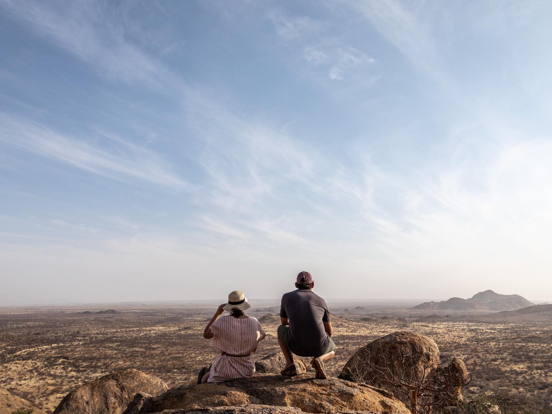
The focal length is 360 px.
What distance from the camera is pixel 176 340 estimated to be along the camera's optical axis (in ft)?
144

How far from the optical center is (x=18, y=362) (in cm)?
2980

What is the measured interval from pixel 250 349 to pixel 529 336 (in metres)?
42.5

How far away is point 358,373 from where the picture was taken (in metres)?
7.93

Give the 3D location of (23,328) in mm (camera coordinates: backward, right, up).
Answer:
(-63812, -44568, -21508)

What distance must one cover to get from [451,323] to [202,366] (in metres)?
57.2

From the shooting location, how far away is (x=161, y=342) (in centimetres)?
4250

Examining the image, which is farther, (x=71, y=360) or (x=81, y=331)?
(x=81, y=331)

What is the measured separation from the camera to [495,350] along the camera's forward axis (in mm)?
29922

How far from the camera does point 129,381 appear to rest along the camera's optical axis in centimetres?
1142

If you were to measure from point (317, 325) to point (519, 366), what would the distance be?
79.1ft

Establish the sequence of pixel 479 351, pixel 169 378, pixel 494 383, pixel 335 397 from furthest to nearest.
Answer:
pixel 479 351, pixel 169 378, pixel 494 383, pixel 335 397

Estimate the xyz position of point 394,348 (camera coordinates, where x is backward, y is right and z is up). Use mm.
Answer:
(-9375, 3079, -3669)

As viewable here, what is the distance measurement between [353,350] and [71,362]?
2304cm

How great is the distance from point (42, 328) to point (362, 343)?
59.8 meters

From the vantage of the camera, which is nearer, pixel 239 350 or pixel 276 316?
pixel 239 350

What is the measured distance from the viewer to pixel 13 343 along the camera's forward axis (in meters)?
42.0

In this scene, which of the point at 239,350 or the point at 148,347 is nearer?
the point at 239,350

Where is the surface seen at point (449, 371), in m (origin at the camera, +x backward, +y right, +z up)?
(-9.15, 4.39, -4.17)

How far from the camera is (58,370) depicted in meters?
26.2

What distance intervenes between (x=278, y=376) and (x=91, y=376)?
2380 centimetres

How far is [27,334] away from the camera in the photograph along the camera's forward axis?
52.6m

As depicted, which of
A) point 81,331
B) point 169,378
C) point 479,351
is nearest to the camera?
point 169,378
